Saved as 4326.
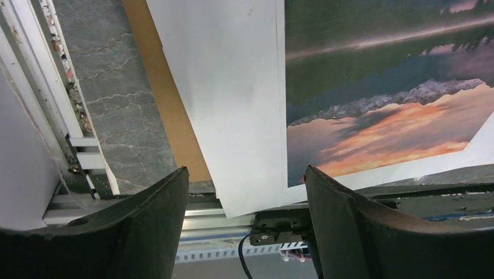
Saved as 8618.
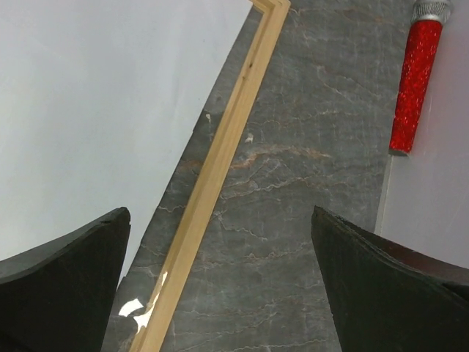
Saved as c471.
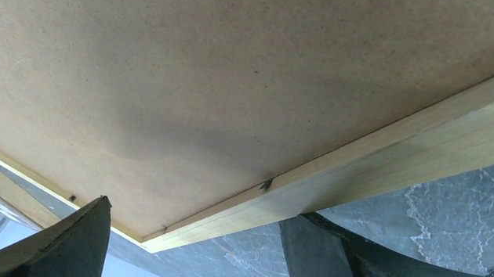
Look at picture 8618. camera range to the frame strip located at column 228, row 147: 30.0 centimeters
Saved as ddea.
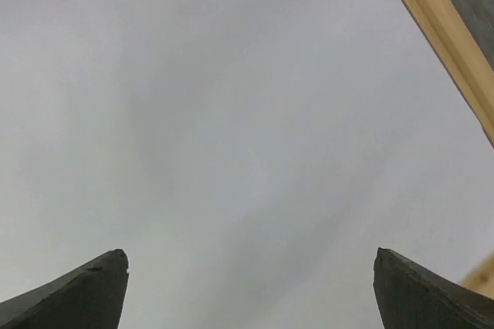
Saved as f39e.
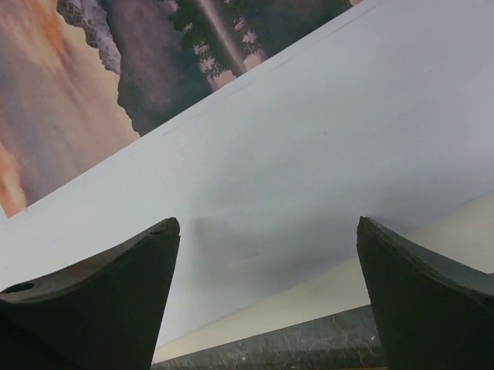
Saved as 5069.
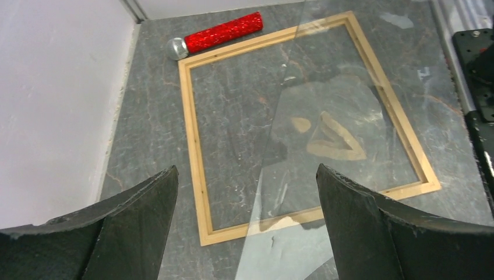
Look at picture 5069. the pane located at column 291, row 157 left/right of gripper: Right
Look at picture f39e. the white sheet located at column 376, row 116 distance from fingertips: 7.0 centimeters
